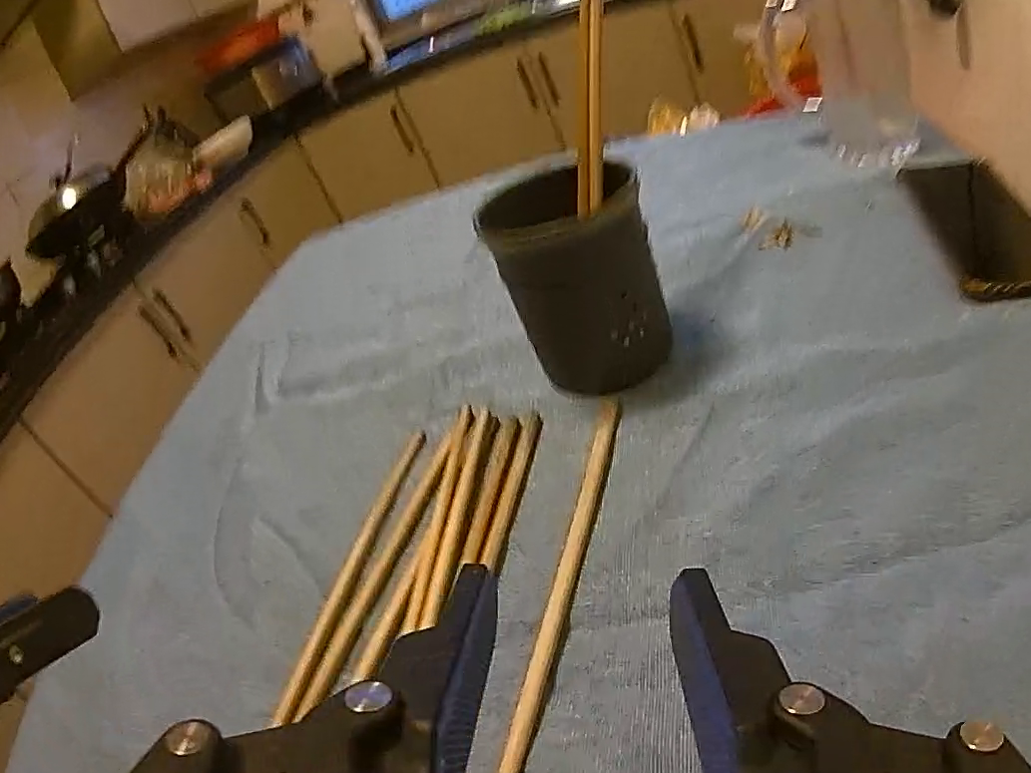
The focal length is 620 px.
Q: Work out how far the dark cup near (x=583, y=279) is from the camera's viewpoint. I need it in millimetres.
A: Looks like 269mm.
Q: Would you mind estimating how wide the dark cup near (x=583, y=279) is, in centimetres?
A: It measures about 7.0cm.
